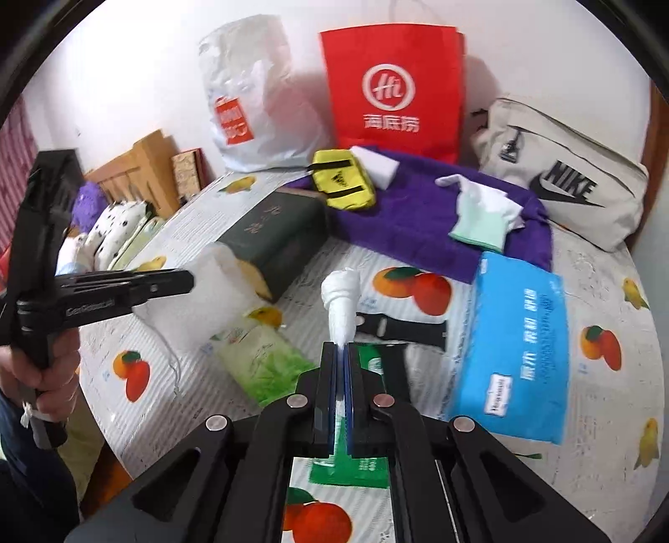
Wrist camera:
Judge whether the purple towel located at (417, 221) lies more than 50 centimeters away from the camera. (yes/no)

no

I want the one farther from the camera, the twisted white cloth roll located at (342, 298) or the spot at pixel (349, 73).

the spot at pixel (349, 73)

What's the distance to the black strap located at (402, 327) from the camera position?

23.1 centimeters

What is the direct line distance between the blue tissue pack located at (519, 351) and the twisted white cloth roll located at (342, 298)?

12.5 centimeters

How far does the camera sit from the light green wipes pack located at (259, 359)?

19.0 centimeters

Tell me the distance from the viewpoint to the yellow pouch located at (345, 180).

34.2 centimeters

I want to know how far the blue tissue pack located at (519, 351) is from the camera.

13.8 centimeters

